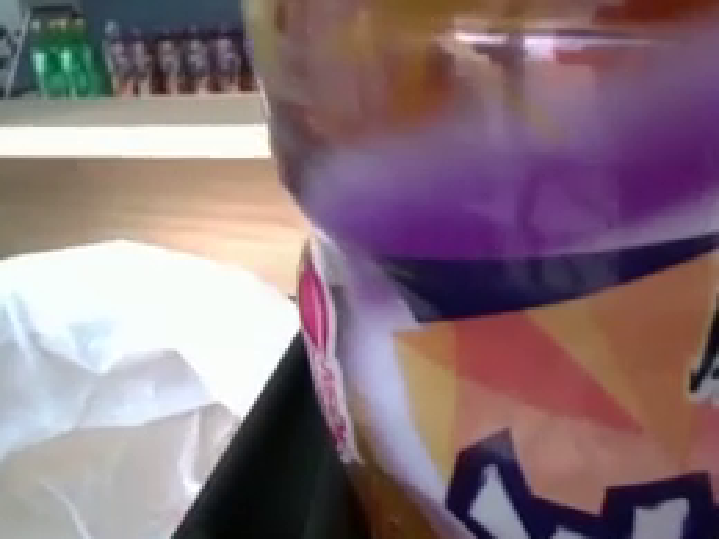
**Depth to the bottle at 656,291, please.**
The bottle at 656,291 sits about 58 millimeters away.

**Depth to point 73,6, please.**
Point 73,6 sits about 2182 millimeters away.

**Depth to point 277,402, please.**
Point 277,402 sits about 97 millimeters away.

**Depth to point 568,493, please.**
Point 568,493 sits about 67 millimeters away.

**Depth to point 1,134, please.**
Point 1,134 sits about 612 millimeters away.

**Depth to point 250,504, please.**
Point 250,504 sits about 86 millimeters away.

